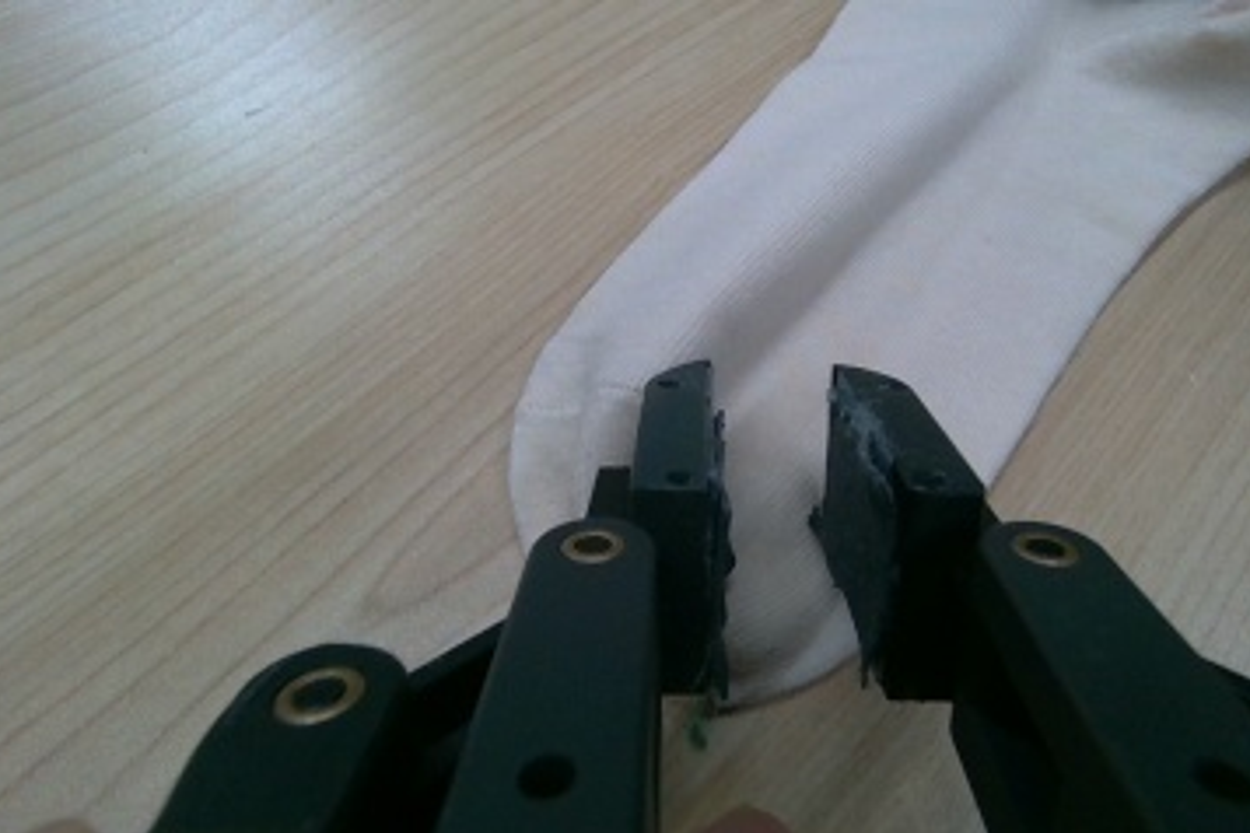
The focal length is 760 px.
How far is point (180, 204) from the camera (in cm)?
13.3
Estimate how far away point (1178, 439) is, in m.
0.120
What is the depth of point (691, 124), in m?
0.148
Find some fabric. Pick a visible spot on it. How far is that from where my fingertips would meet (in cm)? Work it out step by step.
Where the fingertips would meet: at (761, 470), depth ≈ 11.4 cm
Fabric: at (912, 232), depth ≈ 12.7 cm
Ahead = object depth - fingertip depth = 12.7 - 11.4 = 1.3 cm
Right of the fingertips ≈ 2.6 cm
Down from the fingertips ≈ -3.9 cm
Distance = √(ahead² + right² + down²) = √(1.3² + 2.6² + (-3.9)²) = 4.9 cm
